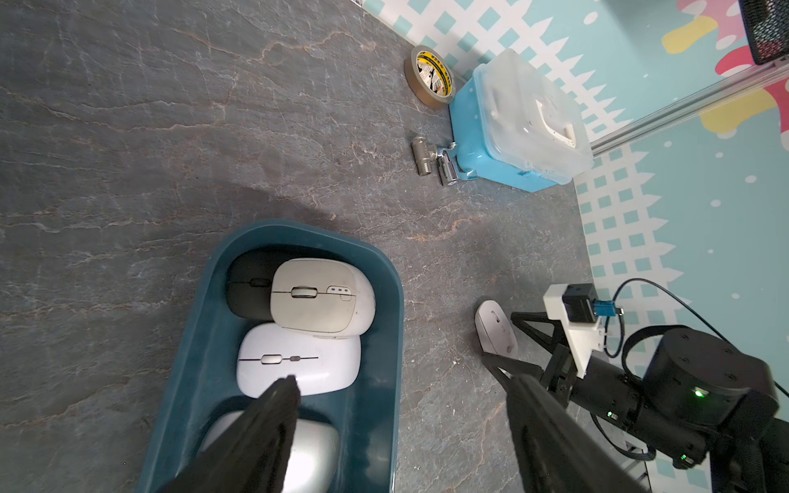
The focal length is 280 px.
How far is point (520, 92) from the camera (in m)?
0.401
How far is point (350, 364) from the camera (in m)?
0.267
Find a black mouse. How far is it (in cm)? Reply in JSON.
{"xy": [253, 268], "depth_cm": 24.0}
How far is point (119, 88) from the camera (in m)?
0.234
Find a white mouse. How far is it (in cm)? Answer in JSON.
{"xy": [277, 351], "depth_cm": 23.3}
